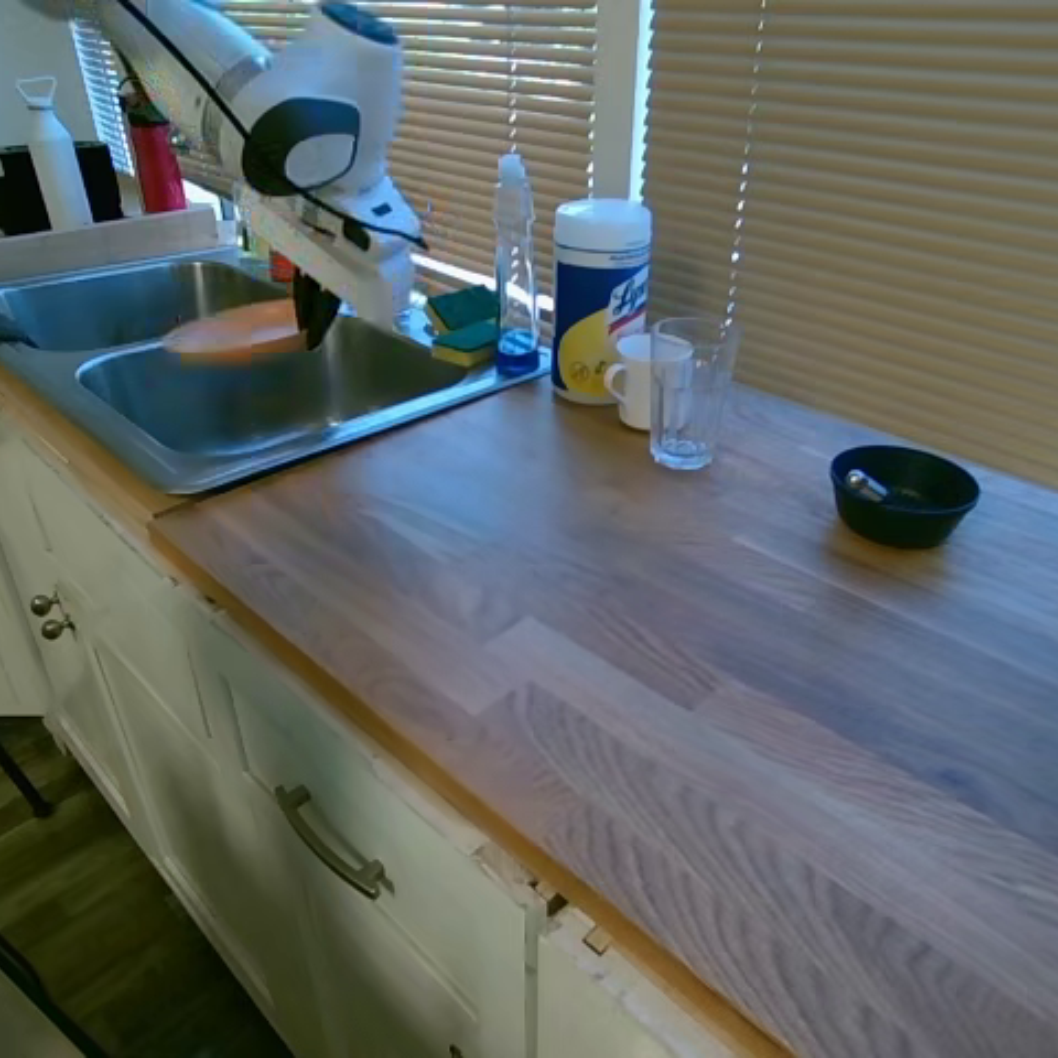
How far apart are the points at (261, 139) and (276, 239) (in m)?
0.225
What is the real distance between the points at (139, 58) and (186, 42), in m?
0.039
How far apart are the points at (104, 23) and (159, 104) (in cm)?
7.7
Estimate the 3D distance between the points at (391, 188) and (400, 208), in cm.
2.2
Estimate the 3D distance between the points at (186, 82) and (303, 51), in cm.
9.1
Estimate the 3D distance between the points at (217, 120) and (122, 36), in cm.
8.3
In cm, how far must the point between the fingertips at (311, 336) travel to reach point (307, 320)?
2.9
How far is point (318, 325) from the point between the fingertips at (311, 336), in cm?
3.8
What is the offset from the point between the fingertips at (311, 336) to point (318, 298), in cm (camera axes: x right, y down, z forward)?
2.1, -2.5, -5.7
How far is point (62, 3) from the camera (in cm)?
46.8
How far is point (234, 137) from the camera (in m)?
0.644
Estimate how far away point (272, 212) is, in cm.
84.2
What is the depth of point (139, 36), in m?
0.638
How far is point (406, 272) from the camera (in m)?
0.811
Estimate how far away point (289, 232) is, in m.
0.843
